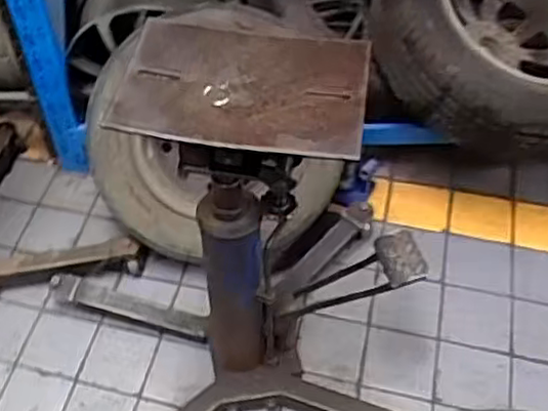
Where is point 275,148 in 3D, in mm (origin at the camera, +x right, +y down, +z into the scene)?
(-1, -76, 927)

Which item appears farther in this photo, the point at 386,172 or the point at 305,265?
the point at 386,172

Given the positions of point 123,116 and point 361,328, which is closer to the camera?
point 123,116

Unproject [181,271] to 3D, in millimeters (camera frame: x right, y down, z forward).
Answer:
(-233, 163, 1724)

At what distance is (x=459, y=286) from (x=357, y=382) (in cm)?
36.0

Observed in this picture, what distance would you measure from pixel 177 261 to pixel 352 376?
50.0cm

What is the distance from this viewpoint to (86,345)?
1.60m

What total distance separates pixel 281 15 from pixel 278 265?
59.9 cm

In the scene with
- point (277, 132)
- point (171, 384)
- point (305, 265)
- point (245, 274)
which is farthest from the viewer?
point (305, 265)

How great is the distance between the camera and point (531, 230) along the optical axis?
1829mm

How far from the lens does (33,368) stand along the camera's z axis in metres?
1.57

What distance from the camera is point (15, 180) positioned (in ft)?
6.33

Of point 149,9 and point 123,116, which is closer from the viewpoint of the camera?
point 123,116

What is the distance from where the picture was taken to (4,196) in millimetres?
1906

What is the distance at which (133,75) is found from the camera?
39.64 inches

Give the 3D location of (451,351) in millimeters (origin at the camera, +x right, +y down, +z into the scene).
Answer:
(391, 325, 1618)

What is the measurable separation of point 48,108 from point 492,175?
4.029 ft

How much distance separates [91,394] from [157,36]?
868 mm

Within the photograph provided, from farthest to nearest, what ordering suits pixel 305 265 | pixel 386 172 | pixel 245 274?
pixel 386 172, pixel 305 265, pixel 245 274

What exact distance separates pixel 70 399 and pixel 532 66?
4.479 ft

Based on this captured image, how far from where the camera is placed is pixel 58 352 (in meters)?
1.59

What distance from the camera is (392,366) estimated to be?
1.59m

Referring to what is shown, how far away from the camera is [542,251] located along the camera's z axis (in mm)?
1812
